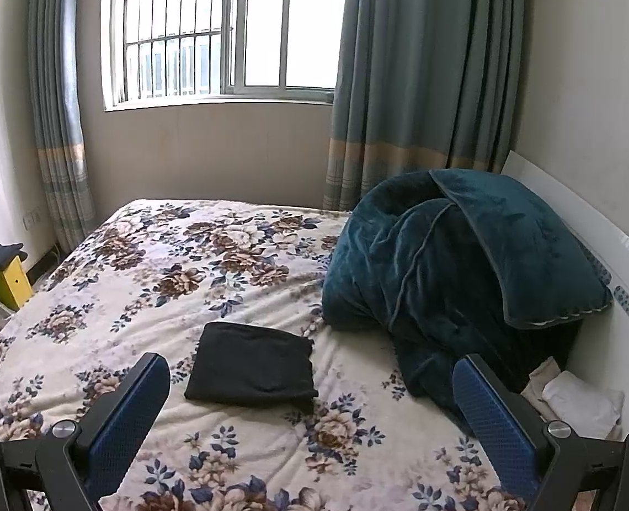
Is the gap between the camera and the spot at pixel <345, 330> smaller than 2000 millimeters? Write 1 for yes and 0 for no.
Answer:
1
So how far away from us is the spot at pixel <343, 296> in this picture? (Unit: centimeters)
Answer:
104.3 centimeters.
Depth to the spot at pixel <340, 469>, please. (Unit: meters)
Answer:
0.704 meters.
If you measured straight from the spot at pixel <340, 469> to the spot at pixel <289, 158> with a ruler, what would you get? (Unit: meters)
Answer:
1.558 meters.
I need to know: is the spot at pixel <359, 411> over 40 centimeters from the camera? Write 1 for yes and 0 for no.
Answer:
1
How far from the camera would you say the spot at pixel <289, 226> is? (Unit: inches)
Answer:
60.1 inches.
